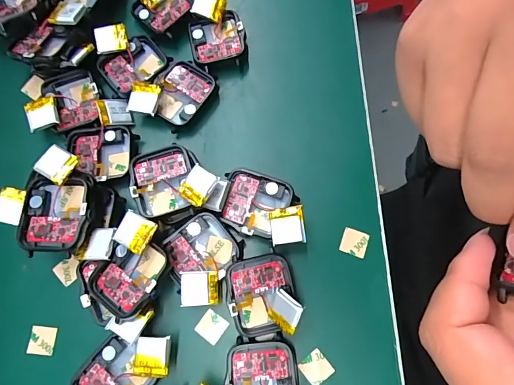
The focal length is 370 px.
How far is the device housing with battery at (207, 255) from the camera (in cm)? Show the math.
Opposite edges: (204, 212), (204, 305)
Physical size ≈ 5.4 cm
Apparent size = 305 - 212 = 93 px
Distance from the camera = focal length * physical size / apparent size = 370 * 5.4 / 93 = 21.5 cm
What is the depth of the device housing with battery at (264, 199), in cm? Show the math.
Opposite edges: (223, 203), (300, 203)
Physical size ≈ 4.7 cm
Apparent size = 300 - 223 = 77 px
Distance from the camera = focal length * physical size / apparent size = 370 * 4.7 / 77 = 22.6 cm
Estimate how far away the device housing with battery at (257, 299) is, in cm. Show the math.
Opposite edges: (260, 255), (260, 337)
Physical size ≈ 4.6 cm
Apparent size = 337 - 255 = 82 px
Distance from the camera = focal length * physical size / apparent size = 370 * 4.6 / 82 = 20.8 cm
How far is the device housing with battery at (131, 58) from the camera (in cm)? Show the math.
Opposite edges: (100, 26), (147, 81)
Physical size ≈ 5.0 cm
Apparent size = sqrt((147 - 100)^2 + (81 - 26)^2) = 72 px
Distance from the camera = focal length * physical size / apparent size = 370 * 5.0 / 72 = 25.7 cm
